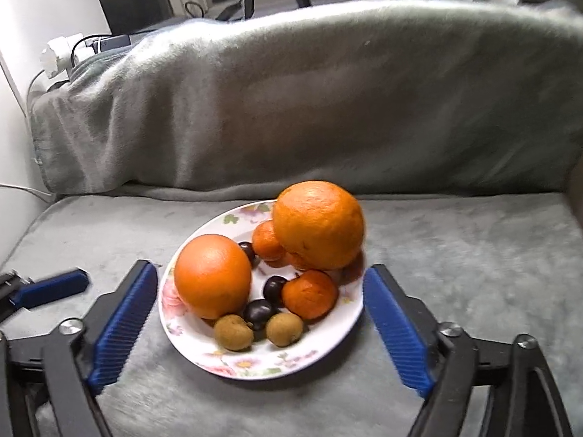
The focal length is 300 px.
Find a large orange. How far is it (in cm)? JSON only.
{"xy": [210, 268], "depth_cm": 21.8}
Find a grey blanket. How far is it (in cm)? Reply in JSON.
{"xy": [407, 95], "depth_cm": 24.0}
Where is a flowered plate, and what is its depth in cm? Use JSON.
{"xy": [188, 333], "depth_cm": 21.8}
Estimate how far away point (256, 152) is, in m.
0.33
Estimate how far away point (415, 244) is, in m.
0.25
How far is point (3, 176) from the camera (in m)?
0.42
